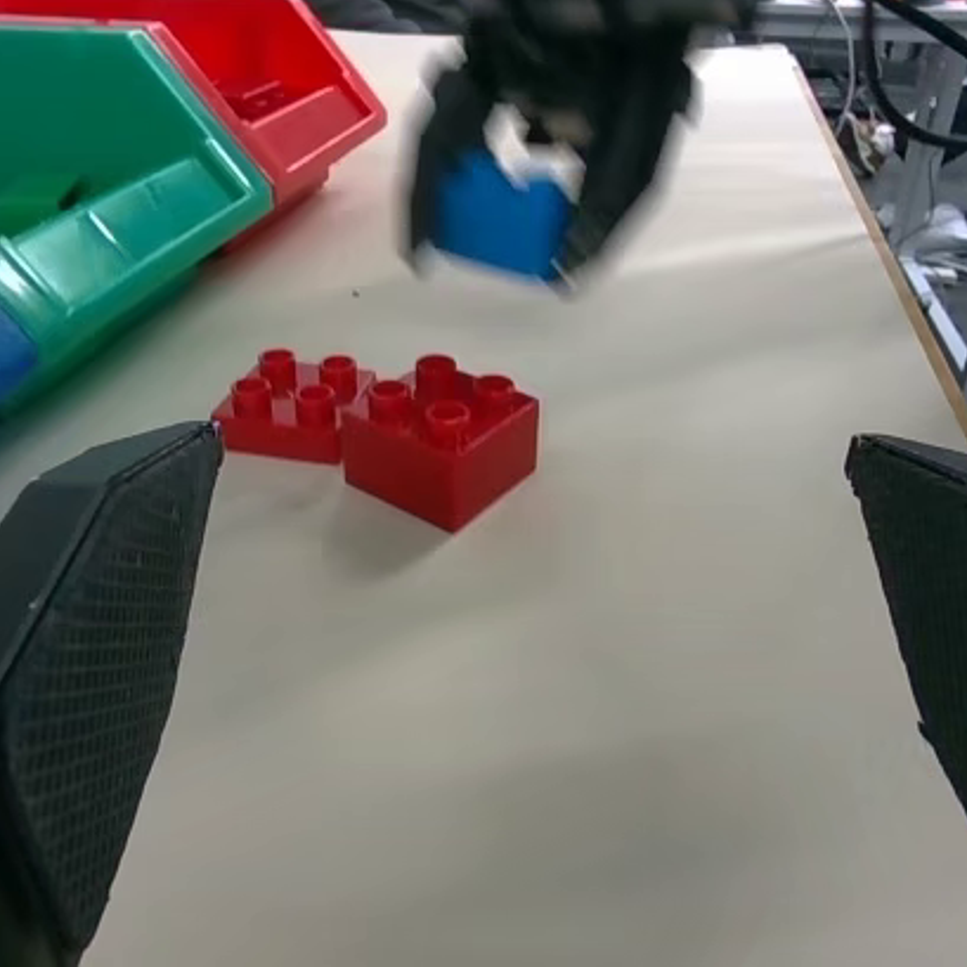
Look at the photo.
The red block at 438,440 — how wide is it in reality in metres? 0.04 m.
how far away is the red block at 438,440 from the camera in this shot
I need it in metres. 0.20 m.
